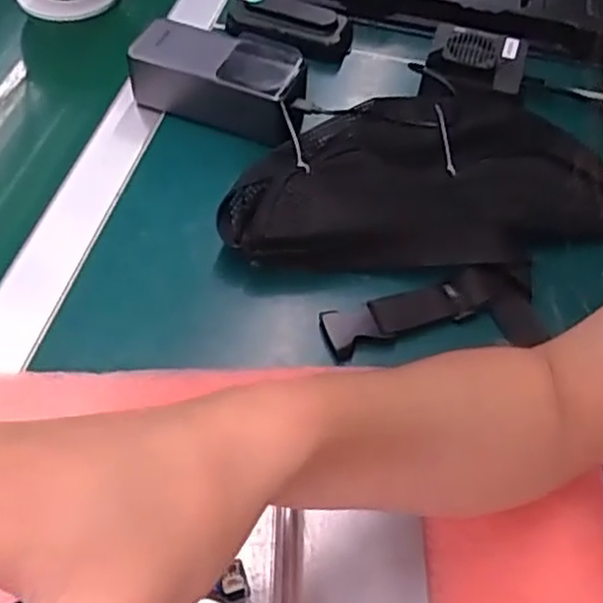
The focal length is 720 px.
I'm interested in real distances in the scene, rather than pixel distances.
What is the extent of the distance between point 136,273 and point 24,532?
333 millimetres

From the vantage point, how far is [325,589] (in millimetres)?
346

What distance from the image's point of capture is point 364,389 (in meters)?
0.254

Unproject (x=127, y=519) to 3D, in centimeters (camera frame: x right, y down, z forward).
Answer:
(-4.1, 5.1, 17.4)

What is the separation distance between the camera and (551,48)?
0.603m

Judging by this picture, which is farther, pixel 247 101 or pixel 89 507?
pixel 247 101

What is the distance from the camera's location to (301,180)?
0.482 m

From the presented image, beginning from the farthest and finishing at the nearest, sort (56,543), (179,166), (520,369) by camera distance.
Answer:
(179,166)
(520,369)
(56,543)

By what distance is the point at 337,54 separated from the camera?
607mm

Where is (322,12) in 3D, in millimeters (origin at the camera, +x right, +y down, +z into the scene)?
(18, -254, 612)

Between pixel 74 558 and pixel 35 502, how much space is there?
0.015 m

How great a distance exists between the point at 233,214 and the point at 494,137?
0.213 m

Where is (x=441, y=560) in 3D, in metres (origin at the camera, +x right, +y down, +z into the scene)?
(0.069, 0.127, 0.363)

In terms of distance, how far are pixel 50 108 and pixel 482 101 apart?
408 millimetres

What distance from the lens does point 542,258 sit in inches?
19.28

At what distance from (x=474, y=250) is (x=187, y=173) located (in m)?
0.217

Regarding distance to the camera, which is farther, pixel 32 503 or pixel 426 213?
pixel 426 213

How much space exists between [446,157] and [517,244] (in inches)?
3.45

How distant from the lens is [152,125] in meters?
0.566

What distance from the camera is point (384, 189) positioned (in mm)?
496

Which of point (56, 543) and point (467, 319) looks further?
point (467, 319)

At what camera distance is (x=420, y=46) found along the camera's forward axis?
628 mm

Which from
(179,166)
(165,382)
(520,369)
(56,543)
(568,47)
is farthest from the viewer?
(568,47)
